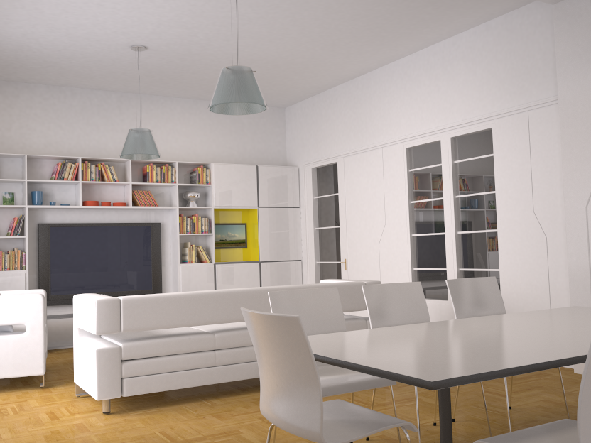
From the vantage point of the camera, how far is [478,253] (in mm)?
6833

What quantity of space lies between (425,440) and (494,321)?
850 millimetres

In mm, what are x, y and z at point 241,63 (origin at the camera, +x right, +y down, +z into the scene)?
(-667, -1966, 7798)

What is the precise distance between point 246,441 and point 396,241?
14.8 feet

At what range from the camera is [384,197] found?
26.7 feet

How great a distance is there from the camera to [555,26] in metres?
5.75

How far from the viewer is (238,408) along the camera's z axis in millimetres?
4682

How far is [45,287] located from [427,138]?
5.20 meters

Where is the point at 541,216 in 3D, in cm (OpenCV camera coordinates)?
(236, -5, 608)

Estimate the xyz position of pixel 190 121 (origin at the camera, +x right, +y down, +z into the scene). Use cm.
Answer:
(-159, -151, 948)

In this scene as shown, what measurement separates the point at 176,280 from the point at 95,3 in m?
4.24

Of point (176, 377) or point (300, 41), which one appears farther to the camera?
point (300, 41)

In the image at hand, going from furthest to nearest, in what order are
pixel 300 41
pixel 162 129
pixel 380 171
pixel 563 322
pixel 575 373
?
pixel 162 129 > pixel 380 171 > pixel 300 41 > pixel 575 373 > pixel 563 322

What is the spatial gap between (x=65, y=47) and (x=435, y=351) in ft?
19.4

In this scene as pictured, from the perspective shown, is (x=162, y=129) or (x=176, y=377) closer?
(x=176, y=377)

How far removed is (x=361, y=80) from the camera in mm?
8548

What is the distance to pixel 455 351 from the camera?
2.60m

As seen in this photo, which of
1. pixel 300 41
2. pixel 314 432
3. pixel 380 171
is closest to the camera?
pixel 314 432

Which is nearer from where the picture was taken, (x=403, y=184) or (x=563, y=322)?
(x=563, y=322)

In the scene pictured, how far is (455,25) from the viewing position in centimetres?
671

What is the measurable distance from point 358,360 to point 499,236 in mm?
4485

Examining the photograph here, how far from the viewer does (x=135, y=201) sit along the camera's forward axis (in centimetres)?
873

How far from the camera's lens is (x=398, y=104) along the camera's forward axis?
789 cm
